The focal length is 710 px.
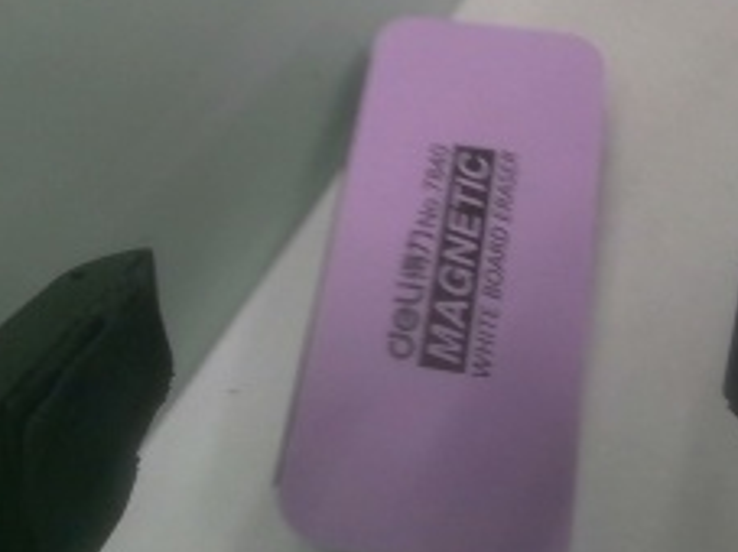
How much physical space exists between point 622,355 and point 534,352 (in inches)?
1.44

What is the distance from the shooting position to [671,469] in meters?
0.15

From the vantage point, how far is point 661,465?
0.15m

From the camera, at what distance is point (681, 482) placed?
146mm

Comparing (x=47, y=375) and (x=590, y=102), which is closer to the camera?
(x=47, y=375)

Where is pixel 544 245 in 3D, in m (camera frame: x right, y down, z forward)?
(0.034, -0.006, 0.137)

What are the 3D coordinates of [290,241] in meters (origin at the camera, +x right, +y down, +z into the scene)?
(-0.019, -0.008, 0.171)

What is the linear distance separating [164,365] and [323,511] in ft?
0.15

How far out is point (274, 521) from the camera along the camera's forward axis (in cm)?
14.9

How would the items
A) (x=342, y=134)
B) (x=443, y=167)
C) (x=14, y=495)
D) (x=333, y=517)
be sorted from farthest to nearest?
(x=342, y=134) > (x=443, y=167) > (x=333, y=517) > (x=14, y=495)

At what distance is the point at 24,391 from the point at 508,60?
0.12 metres

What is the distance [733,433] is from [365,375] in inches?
3.17

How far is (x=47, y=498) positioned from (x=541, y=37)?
133 mm

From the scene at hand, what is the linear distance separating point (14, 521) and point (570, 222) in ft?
0.35

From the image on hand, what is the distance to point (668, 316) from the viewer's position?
158mm

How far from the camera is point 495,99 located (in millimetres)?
149

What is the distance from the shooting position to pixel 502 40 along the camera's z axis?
0.15 m

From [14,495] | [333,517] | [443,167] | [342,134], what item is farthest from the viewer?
[342,134]

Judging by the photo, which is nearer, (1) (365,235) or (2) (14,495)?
(2) (14,495)

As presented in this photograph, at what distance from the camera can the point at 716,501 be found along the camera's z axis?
0.14 meters

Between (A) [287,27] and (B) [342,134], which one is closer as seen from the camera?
(A) [287,27]

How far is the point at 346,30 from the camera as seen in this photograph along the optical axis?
0.16m

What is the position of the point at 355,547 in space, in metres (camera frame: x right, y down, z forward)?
(-0.002, 0.046, 0.122)
